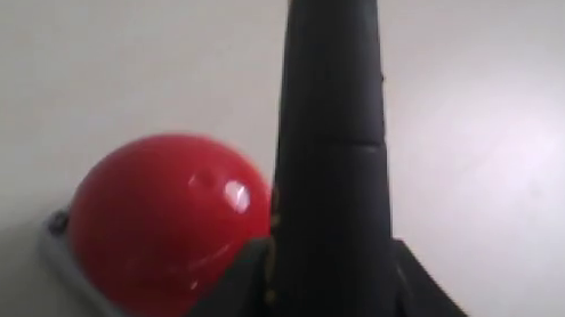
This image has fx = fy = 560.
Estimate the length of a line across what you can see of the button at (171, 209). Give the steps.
Real size ≈ 9.1 cm
Edges: (81, 294), (234, 151)
Size in pixels = √((234 − 81)² + (294 − 151)²) = 209 px
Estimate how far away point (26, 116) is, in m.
0.293
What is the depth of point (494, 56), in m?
0.490
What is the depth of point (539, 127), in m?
0.460
